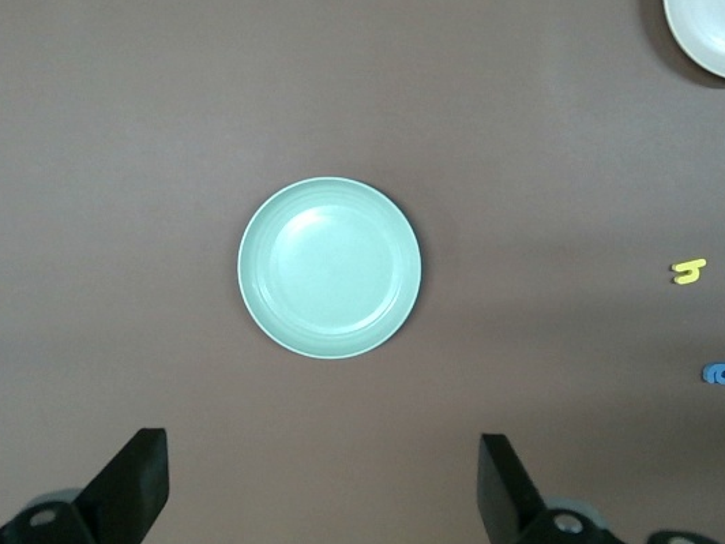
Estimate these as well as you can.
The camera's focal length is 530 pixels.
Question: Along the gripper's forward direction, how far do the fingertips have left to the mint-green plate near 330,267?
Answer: Roughly 434 mm.

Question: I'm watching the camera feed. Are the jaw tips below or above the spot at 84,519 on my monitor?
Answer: Above.

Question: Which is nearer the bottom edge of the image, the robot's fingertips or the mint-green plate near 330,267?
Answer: The robot's fingertips.

